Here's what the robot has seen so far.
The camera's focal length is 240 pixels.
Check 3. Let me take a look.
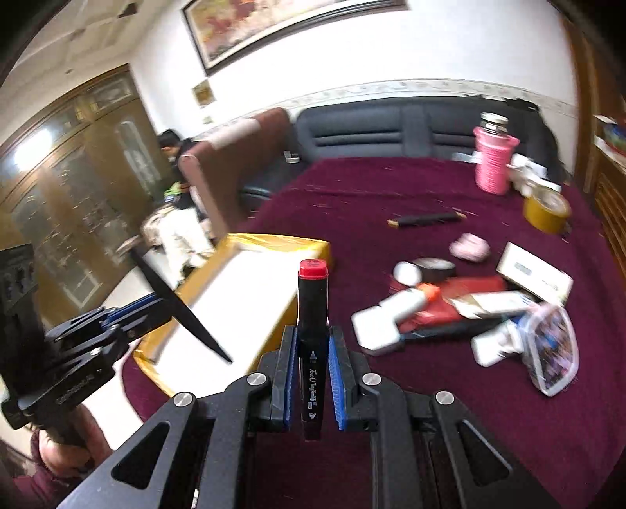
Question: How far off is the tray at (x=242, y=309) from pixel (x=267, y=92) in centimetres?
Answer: It's about 201.1 cm.

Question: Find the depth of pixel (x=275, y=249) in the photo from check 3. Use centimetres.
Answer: That's 45.6 cm.

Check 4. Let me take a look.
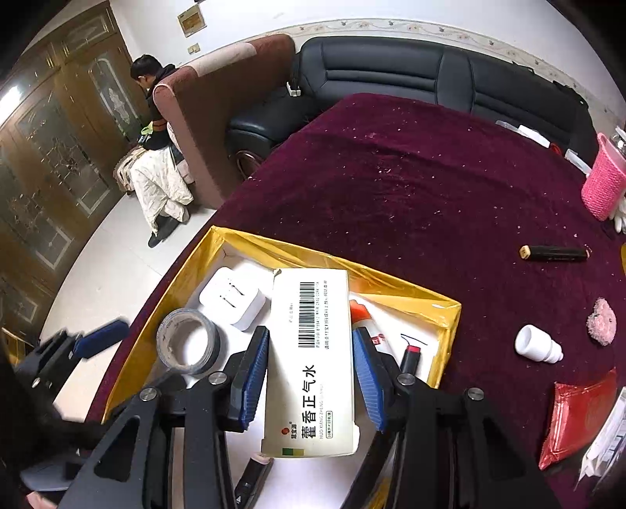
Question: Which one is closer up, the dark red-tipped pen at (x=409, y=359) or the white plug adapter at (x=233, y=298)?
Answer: It looks like the dark red-tipped pen is nearer.

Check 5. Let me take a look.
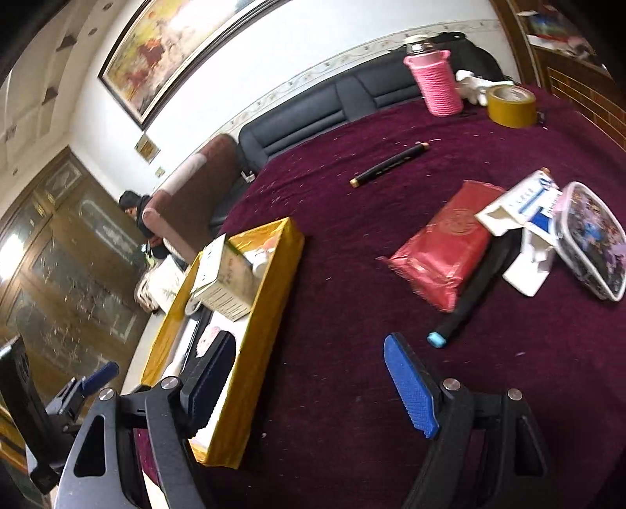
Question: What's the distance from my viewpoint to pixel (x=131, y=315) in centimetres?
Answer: Looks like 235.4 cm.

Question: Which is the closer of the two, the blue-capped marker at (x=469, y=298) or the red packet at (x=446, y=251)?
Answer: The blue-capped marker is nearer the lens.

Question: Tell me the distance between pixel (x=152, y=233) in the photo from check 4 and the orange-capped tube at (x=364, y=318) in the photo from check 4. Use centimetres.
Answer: About 174.8 cm.

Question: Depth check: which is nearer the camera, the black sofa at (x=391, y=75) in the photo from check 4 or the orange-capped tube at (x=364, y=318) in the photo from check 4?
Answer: Should be the orange-capped tube.

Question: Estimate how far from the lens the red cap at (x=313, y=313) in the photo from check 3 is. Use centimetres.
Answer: That's 10.9 cm.

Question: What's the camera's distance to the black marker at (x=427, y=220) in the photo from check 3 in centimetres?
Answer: About 40.2 cm from the camera.

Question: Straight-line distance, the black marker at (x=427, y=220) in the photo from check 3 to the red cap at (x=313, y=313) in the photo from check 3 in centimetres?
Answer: roughly 38.2 cm

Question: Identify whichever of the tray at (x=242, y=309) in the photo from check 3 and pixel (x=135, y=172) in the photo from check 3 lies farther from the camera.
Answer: Pixel (x=135, y=172) in the photo from check 3 is further away.

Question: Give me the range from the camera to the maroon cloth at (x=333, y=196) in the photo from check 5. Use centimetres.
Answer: It's roughly 37.5 cm from the lens.

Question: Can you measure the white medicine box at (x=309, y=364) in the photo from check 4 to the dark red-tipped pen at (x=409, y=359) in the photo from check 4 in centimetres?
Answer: About 8.7 cm.

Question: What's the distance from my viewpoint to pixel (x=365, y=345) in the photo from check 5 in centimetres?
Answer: 19.7 cm or so.

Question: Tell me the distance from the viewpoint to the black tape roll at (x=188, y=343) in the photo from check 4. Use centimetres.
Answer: I'd say 19.7 cm.

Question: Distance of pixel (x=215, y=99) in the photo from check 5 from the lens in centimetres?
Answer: 142.2 cm from the camera.

